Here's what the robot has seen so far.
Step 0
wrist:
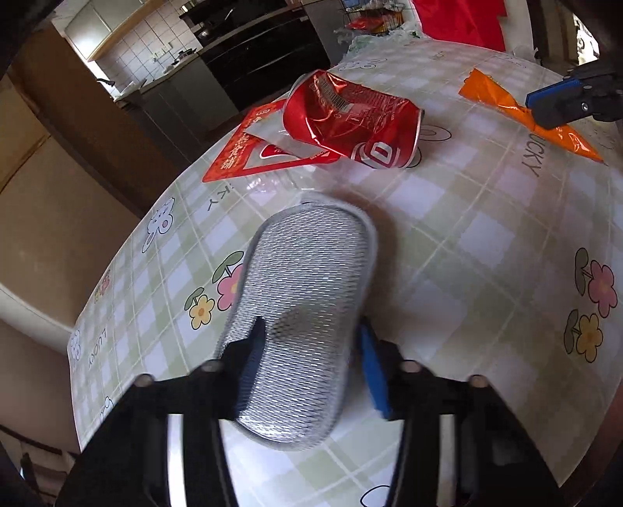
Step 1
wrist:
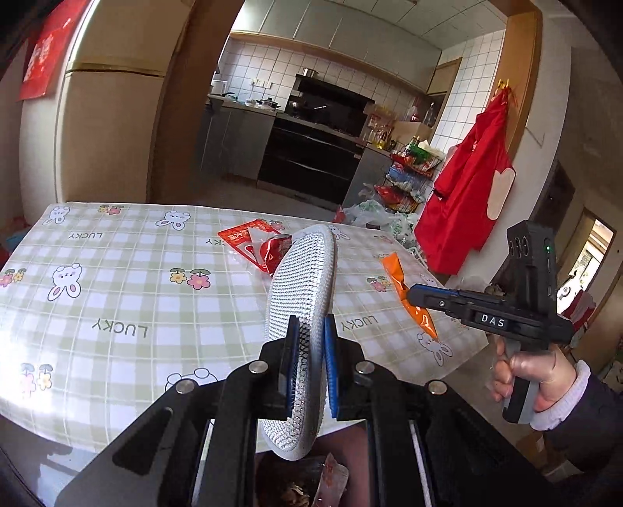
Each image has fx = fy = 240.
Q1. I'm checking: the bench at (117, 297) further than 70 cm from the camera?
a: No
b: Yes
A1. a

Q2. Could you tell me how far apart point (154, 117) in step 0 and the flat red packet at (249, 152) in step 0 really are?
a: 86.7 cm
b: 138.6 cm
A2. b

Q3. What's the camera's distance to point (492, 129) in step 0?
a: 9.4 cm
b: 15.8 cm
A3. b

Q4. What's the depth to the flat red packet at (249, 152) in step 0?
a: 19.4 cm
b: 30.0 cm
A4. a

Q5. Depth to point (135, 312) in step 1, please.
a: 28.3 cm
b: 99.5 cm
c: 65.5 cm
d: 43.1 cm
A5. a

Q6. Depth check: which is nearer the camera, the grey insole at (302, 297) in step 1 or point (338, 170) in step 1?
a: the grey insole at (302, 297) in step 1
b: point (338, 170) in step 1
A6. a

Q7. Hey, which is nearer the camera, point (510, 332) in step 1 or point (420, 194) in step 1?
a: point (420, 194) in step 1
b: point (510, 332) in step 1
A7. b

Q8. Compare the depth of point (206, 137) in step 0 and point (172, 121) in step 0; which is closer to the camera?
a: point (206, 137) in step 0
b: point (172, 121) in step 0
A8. b

